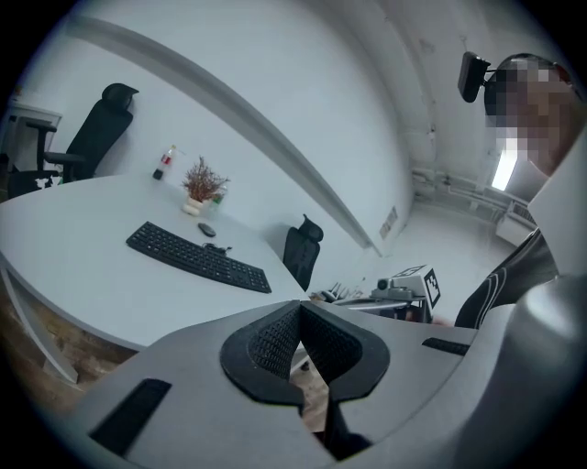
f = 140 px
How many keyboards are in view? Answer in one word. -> One
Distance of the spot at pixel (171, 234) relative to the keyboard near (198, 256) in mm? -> 115
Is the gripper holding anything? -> No, the gripper's jaws are empty.
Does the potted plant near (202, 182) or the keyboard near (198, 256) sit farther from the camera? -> potted plant
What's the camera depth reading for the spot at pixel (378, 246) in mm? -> 2233
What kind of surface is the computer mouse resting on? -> It is resting on a white desk with a smooth top.
